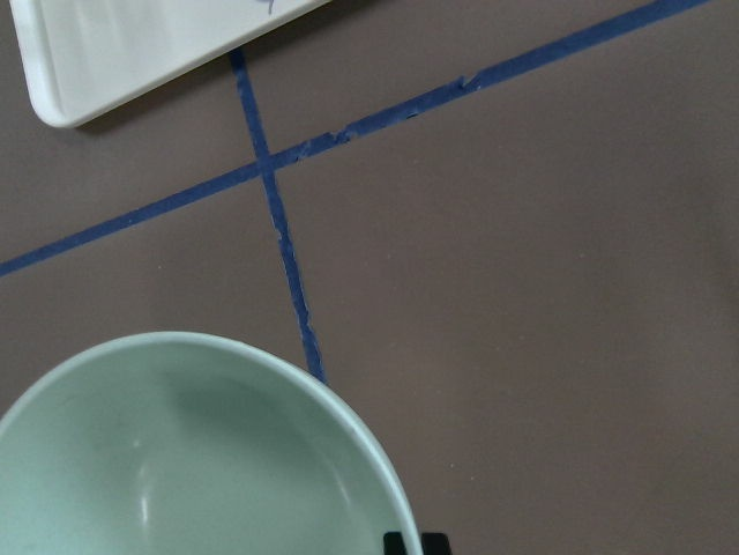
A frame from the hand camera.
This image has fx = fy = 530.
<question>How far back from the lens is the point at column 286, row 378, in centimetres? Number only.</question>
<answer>18.3</answer>
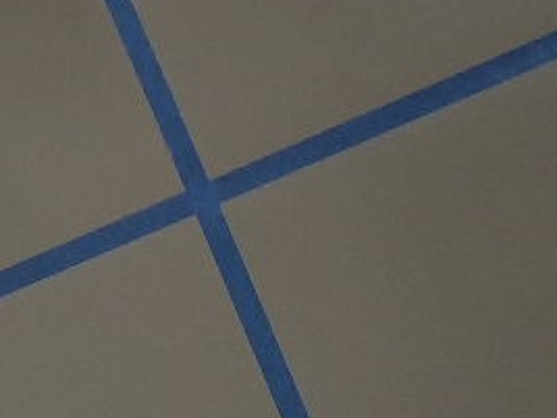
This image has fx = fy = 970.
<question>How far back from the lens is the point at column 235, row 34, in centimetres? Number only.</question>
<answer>37.4</answer>
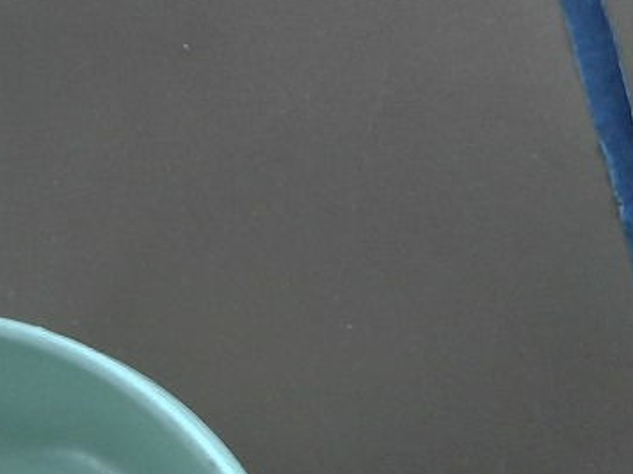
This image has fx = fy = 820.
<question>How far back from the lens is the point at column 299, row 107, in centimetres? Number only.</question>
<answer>21.4</answer>
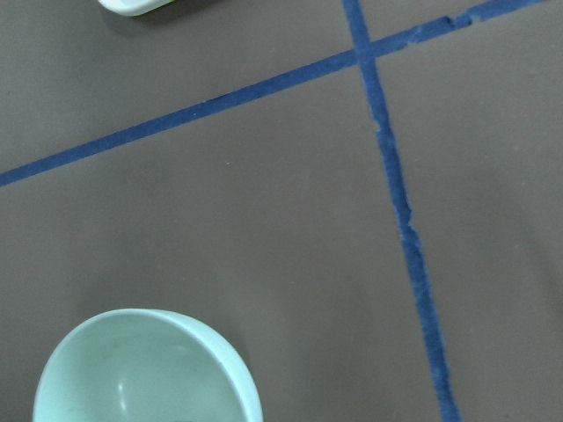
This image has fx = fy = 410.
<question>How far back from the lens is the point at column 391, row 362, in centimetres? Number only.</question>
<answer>23.0</answer>
